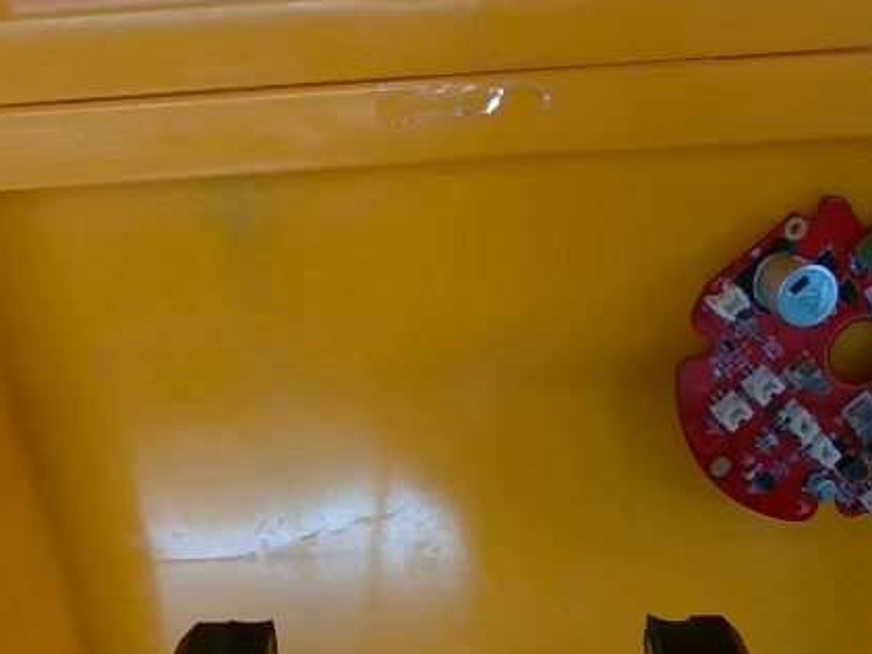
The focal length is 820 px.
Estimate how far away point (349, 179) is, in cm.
21.3
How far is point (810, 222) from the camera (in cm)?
21.3
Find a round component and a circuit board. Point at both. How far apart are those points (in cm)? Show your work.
Round component: pixel (798, 292), depth ~ 20.3 cm
Circuit board: pixel (767, 412), depth ~ 22.3 cm
Offset in the image plane ~ 3.4 cm
Depth offset = 22.3 - 20.3 = 2.0 cm
Distance = sqrt(offset in the image plane**2 + depth offset**2) = sqrt(3.4**2 + 2.0**2) = 3.9 cm
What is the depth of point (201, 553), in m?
0.26
